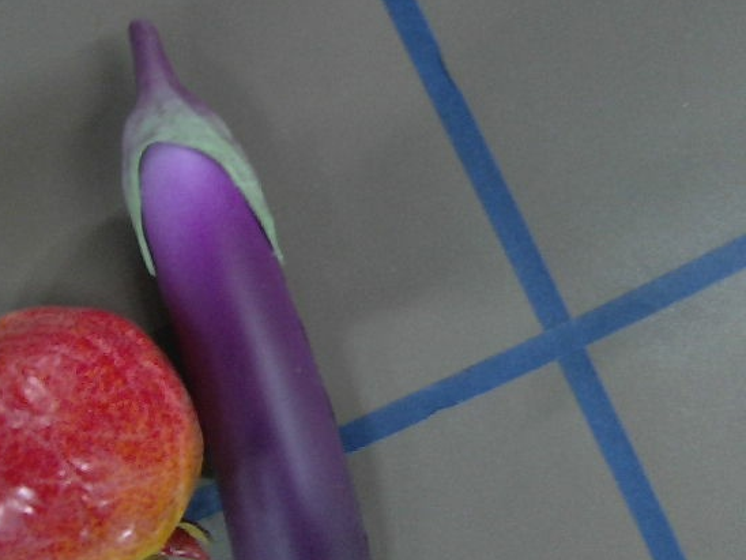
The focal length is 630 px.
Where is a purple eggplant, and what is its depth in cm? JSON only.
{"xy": [203, 221], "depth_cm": 17.8}
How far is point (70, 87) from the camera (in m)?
0.212
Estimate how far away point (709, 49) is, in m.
0.203
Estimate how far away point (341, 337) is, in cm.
21.1
